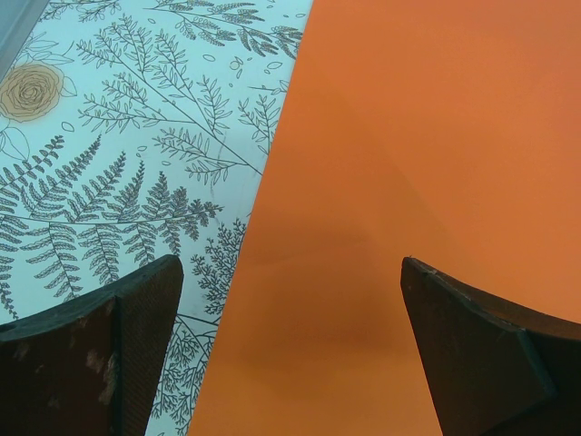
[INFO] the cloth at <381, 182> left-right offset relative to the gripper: 4.8 centimeters right
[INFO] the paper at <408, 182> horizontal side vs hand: Right
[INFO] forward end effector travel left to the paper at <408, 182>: 5.4 centimeters
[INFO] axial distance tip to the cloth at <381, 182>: 5.4 centimeters
